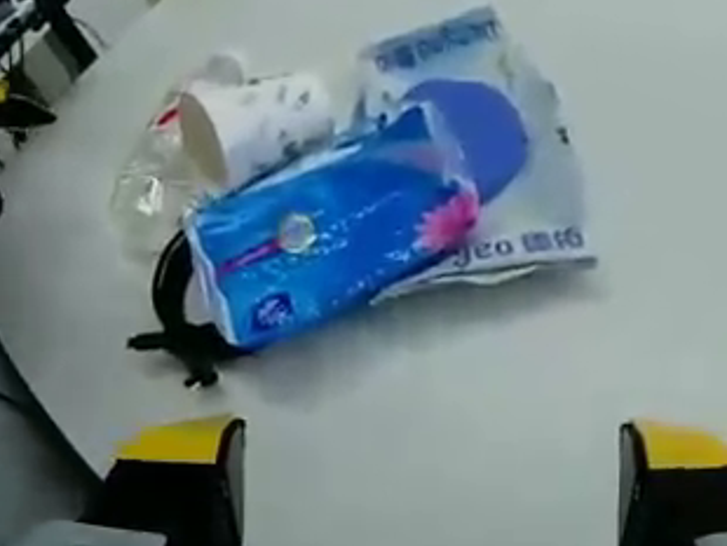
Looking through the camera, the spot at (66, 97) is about 0.585 m away.
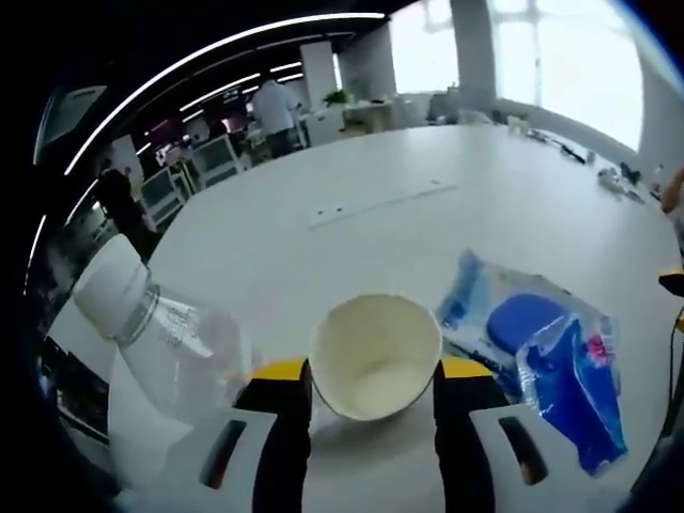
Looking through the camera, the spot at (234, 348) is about 0.205 m away.
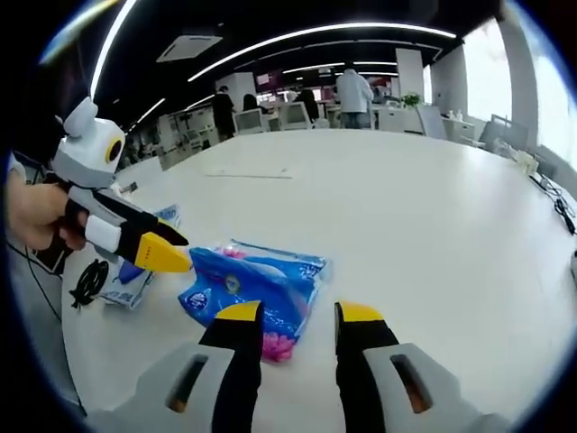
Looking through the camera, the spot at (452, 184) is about 0.284 m away.
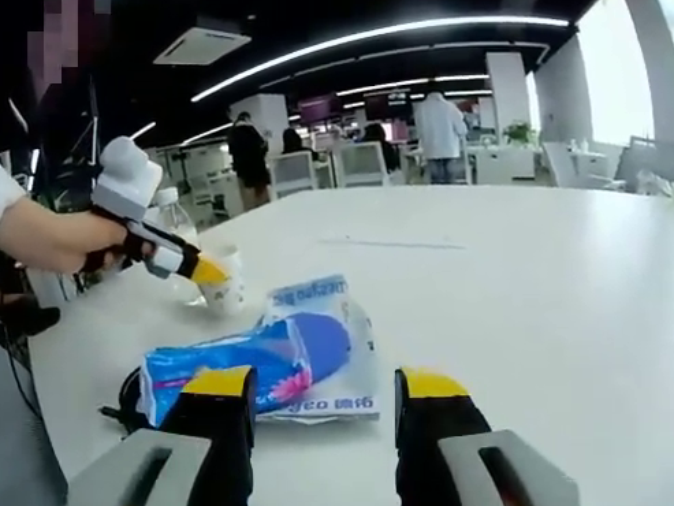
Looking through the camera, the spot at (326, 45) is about 3.523 m away.
